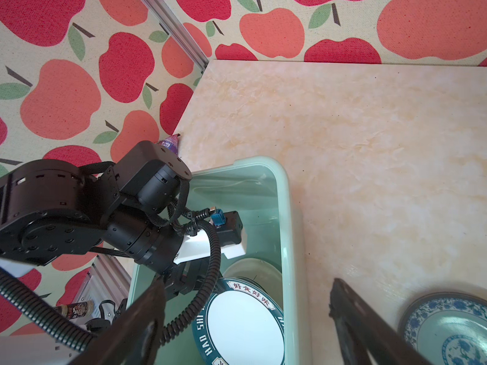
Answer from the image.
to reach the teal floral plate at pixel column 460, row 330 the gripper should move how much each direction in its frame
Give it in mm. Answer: Right by 288 mm, down by 208 mm, forward by 99 mm.
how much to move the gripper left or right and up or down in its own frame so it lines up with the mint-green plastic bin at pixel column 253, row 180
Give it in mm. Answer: Right by 11 mm, down by 64 mm.
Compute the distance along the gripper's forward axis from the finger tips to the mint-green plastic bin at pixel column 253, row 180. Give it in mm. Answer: About 229 mm.
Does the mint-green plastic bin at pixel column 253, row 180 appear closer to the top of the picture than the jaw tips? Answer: Yes.
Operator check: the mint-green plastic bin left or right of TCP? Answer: Right.
